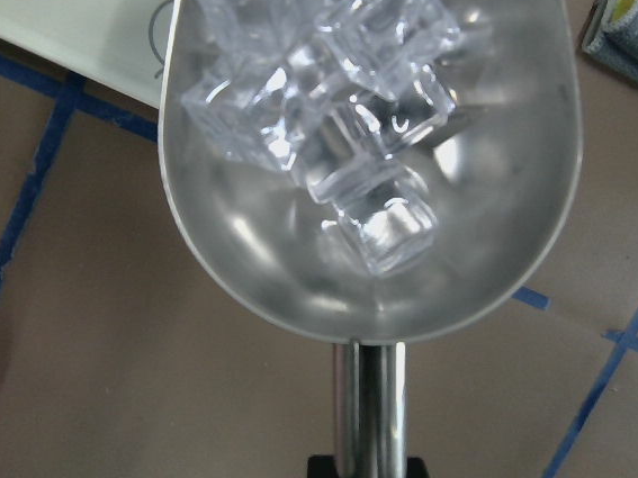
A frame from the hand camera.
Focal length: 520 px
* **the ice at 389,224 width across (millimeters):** 22
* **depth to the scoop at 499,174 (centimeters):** 13.7
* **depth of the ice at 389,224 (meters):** 0.137
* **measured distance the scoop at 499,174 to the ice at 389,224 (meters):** 0.031
